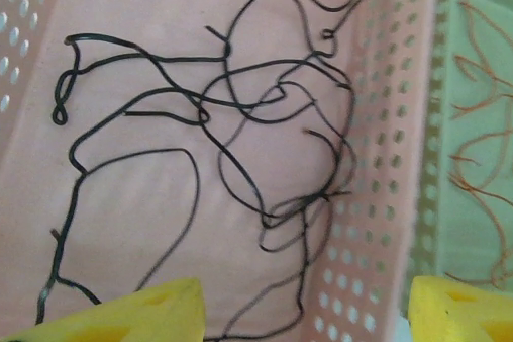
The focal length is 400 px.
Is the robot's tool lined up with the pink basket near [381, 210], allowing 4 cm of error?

No

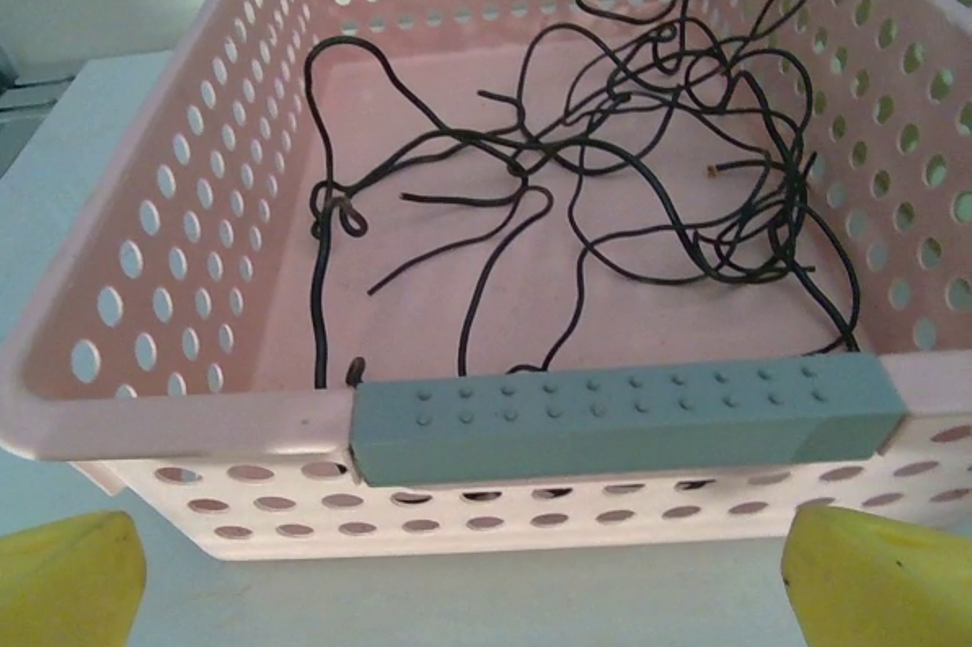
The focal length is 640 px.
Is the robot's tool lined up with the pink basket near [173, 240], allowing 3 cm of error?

No

